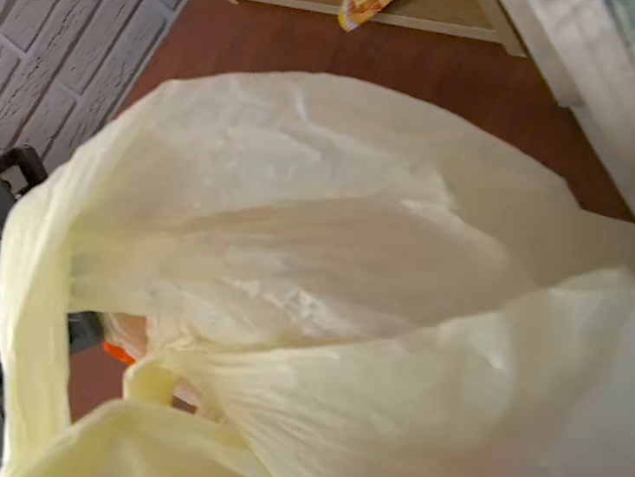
The spot at pixel (135, 52) — depth in millimetres?

747 millimetres

Find the distance between the spot at pixel (32, 45) and the spot at pixel (608, 36). [millimetres]

640 millimetres

Find the distance between the spot at pixel (32, 45) and the camera. [millimetres]

650 millimetres

Compared to the spot at pixel (608, 36), how much farther from the lens is the spot at pixel (83, 65) in millimetres?

516 millimetres

Distance of the spot at pixel (331, 25) from the lens in millimetres?

521 millimetres

